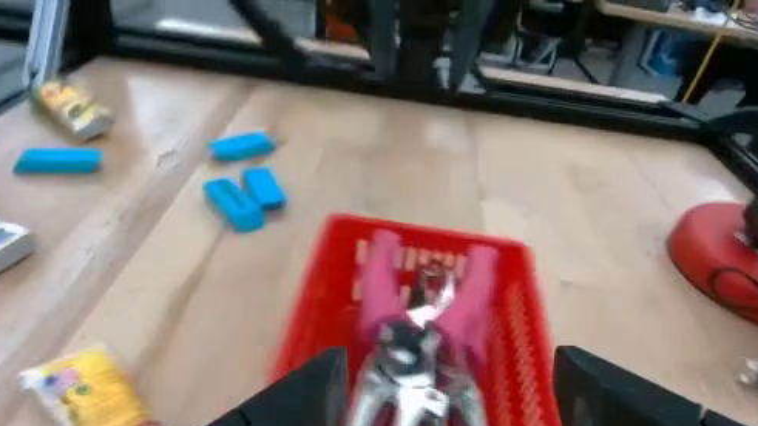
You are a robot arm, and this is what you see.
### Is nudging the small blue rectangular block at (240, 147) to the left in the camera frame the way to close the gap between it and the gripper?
No.

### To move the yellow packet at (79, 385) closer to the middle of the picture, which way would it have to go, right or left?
Right.

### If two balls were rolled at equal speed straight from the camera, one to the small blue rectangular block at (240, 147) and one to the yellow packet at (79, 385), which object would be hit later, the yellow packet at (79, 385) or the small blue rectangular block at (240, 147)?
The small blue rectangular block.

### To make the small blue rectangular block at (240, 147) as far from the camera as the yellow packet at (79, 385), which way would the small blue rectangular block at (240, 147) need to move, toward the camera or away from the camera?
Toward the camera.

